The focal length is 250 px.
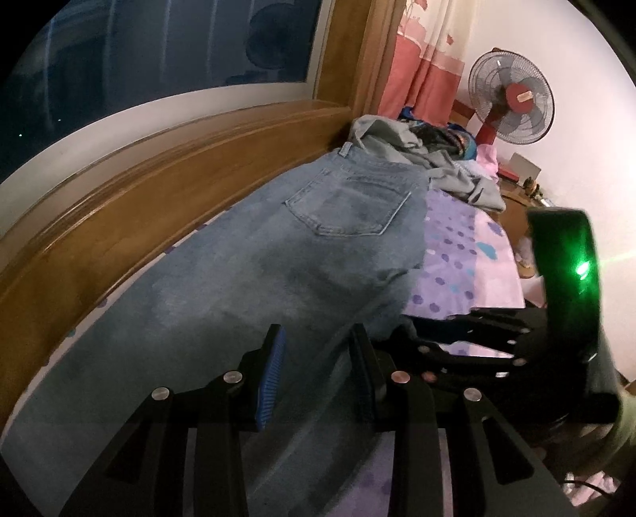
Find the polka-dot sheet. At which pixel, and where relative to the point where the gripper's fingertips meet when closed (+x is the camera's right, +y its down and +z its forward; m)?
(456, 254), offset (0.187, -0.052, 0.159)

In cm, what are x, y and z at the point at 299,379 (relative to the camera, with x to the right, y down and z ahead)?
(-1.1, 6.9, 14.0)

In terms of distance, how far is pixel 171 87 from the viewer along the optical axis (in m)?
0.216

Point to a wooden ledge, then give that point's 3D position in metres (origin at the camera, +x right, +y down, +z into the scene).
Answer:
(158, 191), at (-0.154, -0.074, 0.193)

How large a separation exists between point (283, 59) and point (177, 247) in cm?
43.8

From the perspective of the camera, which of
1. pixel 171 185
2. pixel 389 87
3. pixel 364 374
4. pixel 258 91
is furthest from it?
pixel 389 87

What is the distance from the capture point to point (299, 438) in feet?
0.366

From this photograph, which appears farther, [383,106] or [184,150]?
[383,106]

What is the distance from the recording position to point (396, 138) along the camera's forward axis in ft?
1.445

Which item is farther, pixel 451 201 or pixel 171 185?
pixel 451 201

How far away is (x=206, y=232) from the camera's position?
0.212 meters

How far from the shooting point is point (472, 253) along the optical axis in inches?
11.78

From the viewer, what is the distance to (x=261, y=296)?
0.578ft

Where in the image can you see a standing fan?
[510, 107]

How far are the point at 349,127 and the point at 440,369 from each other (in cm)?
56.9

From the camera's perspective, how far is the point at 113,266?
0.168 meters

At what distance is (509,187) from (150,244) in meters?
1.059

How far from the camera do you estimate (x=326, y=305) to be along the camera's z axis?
0.182 m

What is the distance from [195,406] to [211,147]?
0.842 feet

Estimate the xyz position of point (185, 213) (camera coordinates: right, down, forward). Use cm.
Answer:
(-14.5, -5.9, 23.8)
